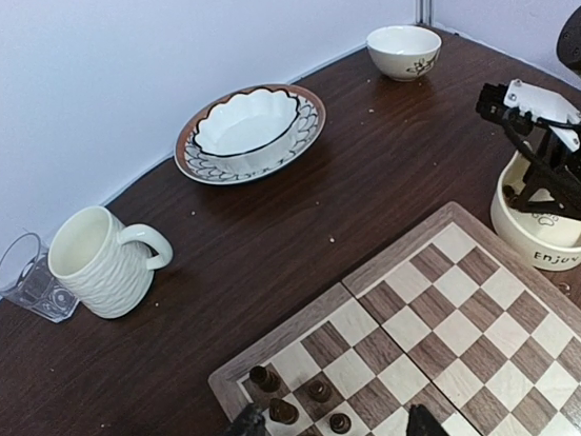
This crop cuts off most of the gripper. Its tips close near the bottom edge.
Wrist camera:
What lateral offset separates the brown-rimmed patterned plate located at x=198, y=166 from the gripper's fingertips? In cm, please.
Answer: Just about 17.2 cm left.
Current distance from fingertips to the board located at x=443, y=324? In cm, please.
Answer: 20.1 cm, roughly.
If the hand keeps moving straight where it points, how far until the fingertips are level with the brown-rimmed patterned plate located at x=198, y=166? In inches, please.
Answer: Estimated 13.7 in.
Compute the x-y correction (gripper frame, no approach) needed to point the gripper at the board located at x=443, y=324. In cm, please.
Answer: It's 8.7 cm right and 9.0 cm down in the gripper's frame.
